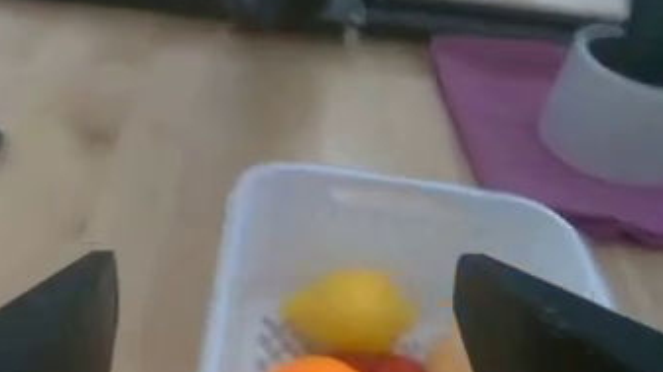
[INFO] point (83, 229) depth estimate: 0.357 m
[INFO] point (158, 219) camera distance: 0.376 m
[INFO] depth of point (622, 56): 0.479 m
